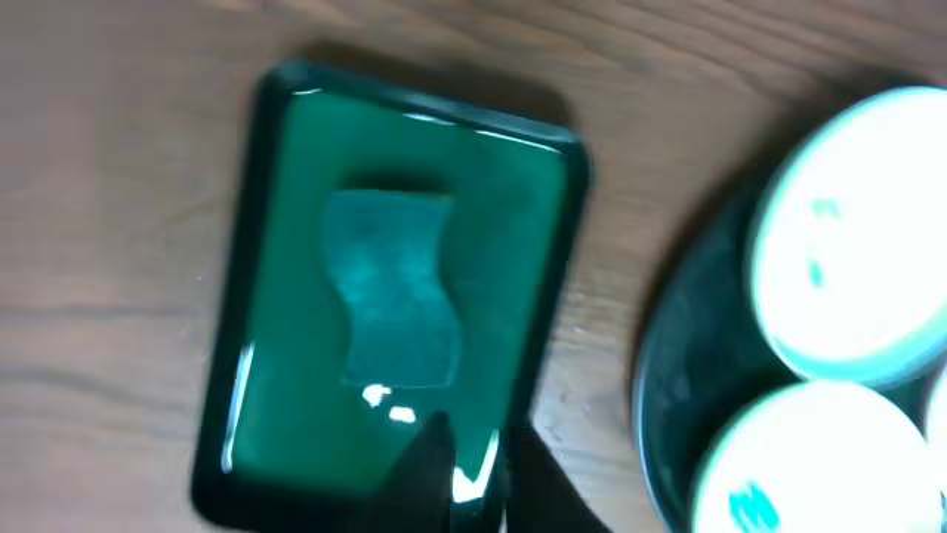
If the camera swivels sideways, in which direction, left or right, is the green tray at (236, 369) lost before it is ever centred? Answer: right
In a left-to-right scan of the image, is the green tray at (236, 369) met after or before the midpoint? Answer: before
